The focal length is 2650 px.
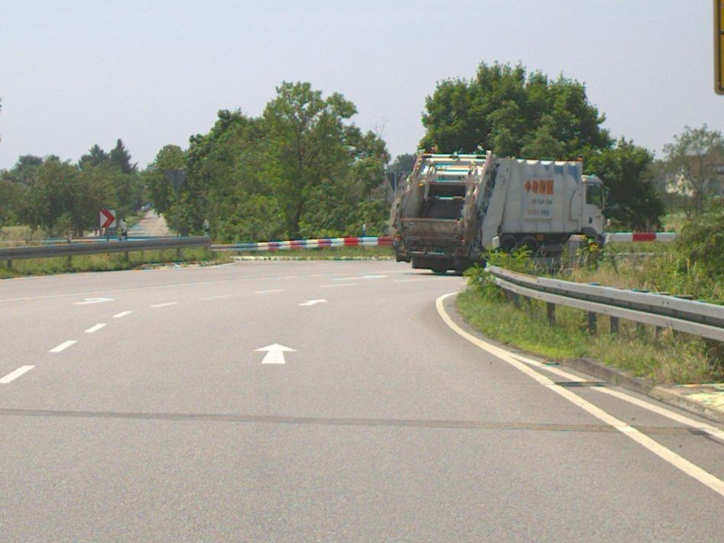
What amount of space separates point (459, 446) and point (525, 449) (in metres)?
0.59

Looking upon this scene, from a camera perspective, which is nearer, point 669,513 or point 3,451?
point 669,513

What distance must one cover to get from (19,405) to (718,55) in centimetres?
783

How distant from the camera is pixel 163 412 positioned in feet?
65.0

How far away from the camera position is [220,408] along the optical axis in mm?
20266

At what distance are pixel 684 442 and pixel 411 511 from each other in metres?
4.95

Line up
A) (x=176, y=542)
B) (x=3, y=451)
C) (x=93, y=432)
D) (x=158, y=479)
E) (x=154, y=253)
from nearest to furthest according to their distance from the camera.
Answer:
(x=176, y=542), (x=158, y=479), (x=3, y=451), (x=93, y=432), (x=154, y=253)

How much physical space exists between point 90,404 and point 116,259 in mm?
52812

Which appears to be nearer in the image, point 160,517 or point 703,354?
point 160,517

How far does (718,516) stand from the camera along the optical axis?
1340 cm

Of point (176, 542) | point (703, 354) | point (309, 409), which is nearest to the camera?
point (176, 542)

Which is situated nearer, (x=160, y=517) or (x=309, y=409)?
(x=160, y=517)

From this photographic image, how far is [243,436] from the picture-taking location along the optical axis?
17.8 metres

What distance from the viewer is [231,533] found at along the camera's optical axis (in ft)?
40.7

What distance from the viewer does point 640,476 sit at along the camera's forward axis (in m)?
15.4

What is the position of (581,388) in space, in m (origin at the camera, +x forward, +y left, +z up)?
(23.44, -1.94, -1.03)

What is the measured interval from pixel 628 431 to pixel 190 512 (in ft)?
20.1

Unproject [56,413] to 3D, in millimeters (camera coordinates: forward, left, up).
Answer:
(19498, 2254, -1045)

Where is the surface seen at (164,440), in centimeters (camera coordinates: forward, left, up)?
(1741, 130, -111)

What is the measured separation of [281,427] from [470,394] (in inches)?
162

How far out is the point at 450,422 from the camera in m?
19.3

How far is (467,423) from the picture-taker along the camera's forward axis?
63.2 ft

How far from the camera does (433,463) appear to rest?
52.6 ft
